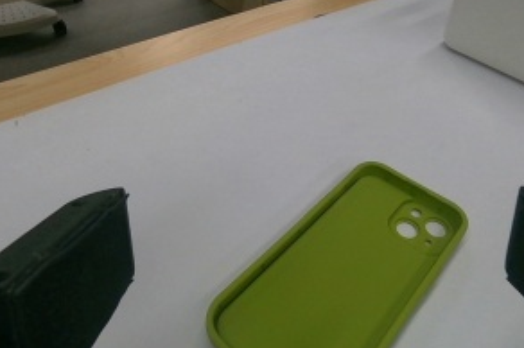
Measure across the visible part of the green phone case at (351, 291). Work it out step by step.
Physical size ~ 7.6 cm
Edges: (290, 229), (395, 335)
Size in pixels = sqrt((395 - 290)**2 + (335 - 229)**2) = 149 px
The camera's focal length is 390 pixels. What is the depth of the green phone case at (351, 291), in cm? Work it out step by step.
Distance from the camera = focal length * physical size / size in pixels = 390 * 7.6 / 149 = 19.9 cm
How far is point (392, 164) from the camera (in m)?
0.277
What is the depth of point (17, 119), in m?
0.297
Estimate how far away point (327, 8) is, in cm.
50.3
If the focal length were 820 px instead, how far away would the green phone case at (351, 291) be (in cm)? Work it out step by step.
Distance from the camera = focal length * physical size / size in pixels = 820 * 7.6 / 149 = 41.8 cm
